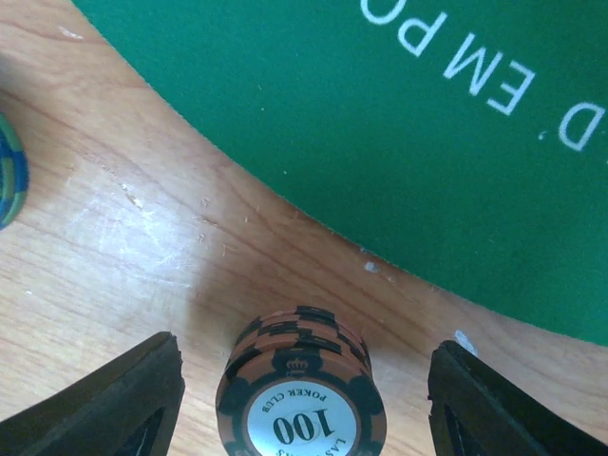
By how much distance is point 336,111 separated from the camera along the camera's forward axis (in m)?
0.086

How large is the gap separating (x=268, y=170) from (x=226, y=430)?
63mm

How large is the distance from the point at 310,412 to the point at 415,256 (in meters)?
0.045

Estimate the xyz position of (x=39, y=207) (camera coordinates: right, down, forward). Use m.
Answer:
(-0.070, -0.005, 0.097)

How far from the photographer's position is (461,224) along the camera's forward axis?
0.300 feet

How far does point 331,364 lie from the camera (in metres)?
0.083

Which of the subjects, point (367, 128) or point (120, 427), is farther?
point (367, 128)

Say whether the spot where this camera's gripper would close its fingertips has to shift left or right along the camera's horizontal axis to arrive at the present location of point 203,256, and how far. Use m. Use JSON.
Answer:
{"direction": "left", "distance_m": 0.028}

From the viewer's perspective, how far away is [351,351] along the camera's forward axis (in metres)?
0.090

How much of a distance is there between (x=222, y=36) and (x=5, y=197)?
0.065 meters

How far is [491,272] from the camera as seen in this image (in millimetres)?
94

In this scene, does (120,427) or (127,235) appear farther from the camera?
(127,235)

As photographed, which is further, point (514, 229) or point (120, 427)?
point (514, 229)

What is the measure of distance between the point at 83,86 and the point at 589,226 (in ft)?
0.420

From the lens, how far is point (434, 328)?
10.1 centimetres

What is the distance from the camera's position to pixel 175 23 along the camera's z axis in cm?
8.3

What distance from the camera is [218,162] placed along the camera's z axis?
0.303 ft

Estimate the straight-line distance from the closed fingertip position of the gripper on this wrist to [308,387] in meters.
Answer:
0.012

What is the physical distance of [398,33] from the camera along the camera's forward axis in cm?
8.1

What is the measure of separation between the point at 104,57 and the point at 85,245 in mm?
48

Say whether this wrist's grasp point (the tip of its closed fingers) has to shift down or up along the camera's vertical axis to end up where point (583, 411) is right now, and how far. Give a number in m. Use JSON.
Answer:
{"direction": "down", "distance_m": 0.019}

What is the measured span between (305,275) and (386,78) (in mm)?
52

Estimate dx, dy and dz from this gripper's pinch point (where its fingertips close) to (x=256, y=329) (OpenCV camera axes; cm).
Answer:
(-1.3, -0.7, 0.2)

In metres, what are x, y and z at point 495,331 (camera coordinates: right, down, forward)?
(0.052, 0.028, 0.101)

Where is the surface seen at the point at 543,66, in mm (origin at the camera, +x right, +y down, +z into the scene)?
(53, -36, 82)
